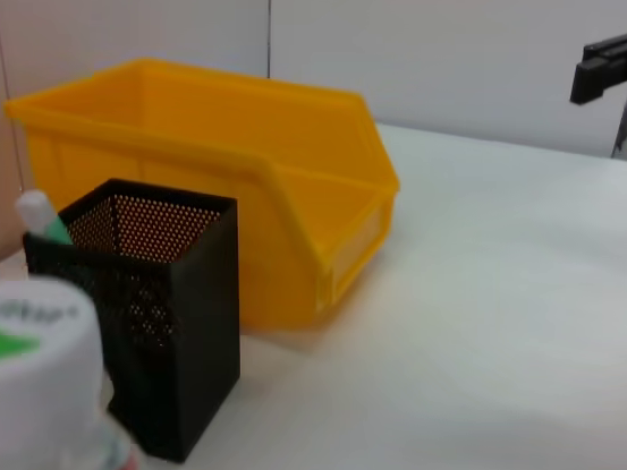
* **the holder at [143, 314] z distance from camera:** 29.4 cm
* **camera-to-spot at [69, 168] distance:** 43.1 cm
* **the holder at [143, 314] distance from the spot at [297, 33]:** 58.9 cm
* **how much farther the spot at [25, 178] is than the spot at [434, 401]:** 13.3 cm
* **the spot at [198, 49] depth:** 69.5 cm
